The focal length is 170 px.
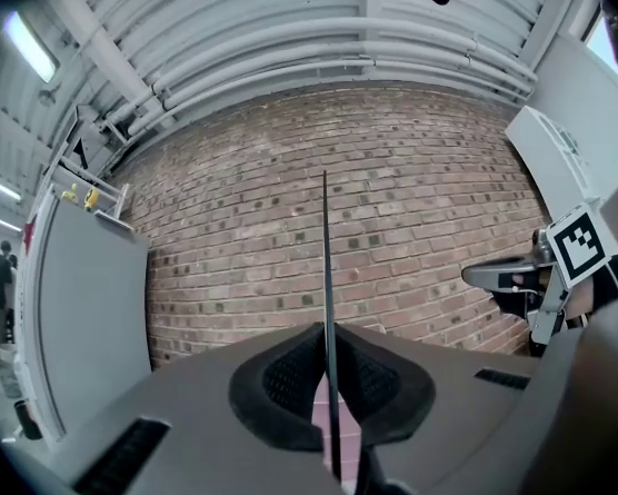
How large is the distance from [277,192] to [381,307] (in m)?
0.621

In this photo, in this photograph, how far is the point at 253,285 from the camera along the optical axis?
0.629 meters

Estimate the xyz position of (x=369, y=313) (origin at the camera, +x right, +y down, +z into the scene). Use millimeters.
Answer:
(206, 230, 538)

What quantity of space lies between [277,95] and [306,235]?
3.659 feet

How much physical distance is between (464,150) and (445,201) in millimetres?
426

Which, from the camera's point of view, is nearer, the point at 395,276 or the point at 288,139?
the point at 395,276

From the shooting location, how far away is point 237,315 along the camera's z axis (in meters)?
0.613

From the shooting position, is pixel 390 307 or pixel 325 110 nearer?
pixel 390 307

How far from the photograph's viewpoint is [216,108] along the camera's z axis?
1.039 metres

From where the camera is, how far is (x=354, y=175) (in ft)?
2.209

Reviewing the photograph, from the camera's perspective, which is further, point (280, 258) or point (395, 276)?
point (280, 258)

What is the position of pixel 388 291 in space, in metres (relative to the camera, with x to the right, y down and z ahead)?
(0.277, 0.160, 0.543)

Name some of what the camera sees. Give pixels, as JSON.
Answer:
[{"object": "notebook", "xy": [325, 256]}]

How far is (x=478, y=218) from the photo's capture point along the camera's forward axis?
0.532 meters

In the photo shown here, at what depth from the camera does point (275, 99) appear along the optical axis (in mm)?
930

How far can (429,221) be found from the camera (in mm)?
572

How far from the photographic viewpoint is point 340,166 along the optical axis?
695 mm

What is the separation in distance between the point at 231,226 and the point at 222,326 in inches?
16.51
